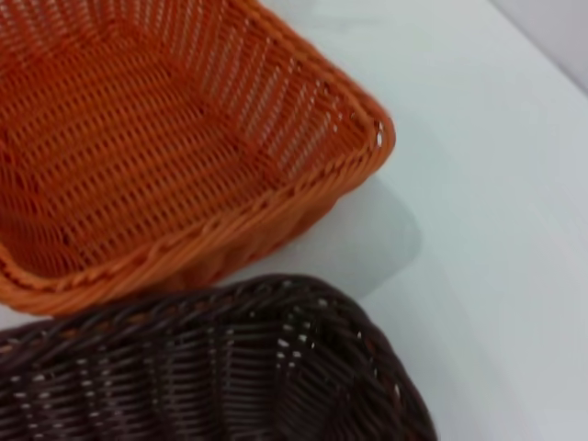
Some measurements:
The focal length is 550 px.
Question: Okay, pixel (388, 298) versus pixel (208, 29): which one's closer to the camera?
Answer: pixel (388, 298)

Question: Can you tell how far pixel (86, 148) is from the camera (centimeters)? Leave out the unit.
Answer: 35.0

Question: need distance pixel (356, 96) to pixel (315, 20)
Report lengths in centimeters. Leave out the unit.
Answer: 22.0

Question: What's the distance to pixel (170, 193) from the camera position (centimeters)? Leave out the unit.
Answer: 33.6

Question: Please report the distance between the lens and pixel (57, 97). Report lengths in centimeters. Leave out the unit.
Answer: 37.4

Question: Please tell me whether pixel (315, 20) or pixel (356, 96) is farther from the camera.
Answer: pixel (315, 20)

